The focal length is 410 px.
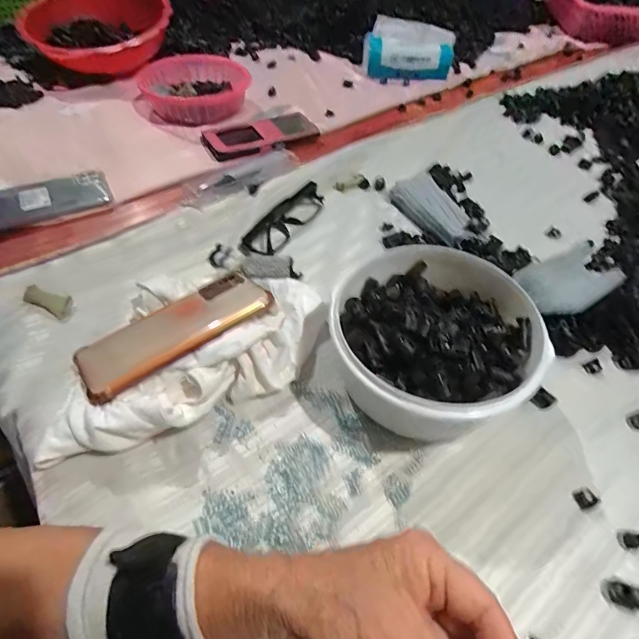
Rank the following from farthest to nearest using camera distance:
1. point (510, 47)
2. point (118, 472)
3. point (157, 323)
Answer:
point (510, 47) > point (157, 323) > point (118, 472)

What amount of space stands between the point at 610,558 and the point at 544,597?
0.058 m

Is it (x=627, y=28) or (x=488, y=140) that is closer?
(x=488, y=140)

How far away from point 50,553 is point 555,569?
31.7 centimetres

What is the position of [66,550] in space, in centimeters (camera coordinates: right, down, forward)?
(-14.5, 13.2, 23.6)

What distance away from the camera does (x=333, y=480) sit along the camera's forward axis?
0.309 meters

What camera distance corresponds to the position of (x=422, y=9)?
909 mm

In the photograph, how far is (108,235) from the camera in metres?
0.497

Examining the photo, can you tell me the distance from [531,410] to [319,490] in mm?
191

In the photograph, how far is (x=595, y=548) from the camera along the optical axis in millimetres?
285

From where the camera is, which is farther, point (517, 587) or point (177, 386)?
point (177, 386)

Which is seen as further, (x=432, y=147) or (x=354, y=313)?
(x=432, y=147)

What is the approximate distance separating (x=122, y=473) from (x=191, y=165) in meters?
0.548

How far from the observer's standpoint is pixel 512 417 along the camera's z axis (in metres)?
0.344

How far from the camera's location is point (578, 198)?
1.809 feet

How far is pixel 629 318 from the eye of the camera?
37.8 cm

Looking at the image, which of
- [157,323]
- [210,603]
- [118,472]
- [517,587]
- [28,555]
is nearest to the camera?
[210,603]

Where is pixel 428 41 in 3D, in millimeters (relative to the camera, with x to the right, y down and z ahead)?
(214, -546, 808)

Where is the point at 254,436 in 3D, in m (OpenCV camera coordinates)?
(-0.052, 0.094, 0.330)

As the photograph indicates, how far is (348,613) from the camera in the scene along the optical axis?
0.192m

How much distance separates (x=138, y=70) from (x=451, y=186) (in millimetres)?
674

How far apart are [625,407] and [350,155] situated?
0.442 metres

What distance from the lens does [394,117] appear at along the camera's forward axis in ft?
2.340
